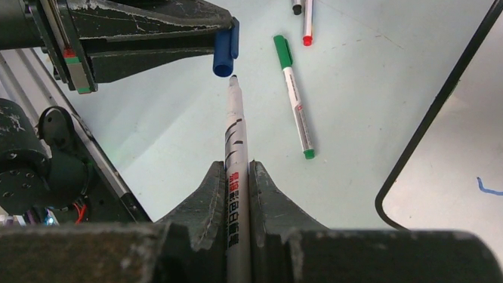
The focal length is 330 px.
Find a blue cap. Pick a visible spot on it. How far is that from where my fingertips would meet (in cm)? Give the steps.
Where the fingertips would meet: pixel (239, 169), depth ≈ 14.9 cm
Blue cap: pixel (227, 36), depth ≈ 18.3 cm
Ahead = object depth - fingertip depth = 18.3 - 14.9 = 3.4 cm
Right of the fingertips ≈ -0.7 cm
Down from the fingertips ≈ -7.1 cm
Total distance = √(ahead² + right² + down²) = √(3.4² + (-0.7)² + (-7.1)²) = 7.9 cm
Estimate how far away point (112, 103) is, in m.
0.406
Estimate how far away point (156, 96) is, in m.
0.391
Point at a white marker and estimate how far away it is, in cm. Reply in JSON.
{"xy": [236, 130], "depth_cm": 14.0}
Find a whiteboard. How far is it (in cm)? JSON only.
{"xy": [474, 183], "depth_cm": 21.3}
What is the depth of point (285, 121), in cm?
33.7
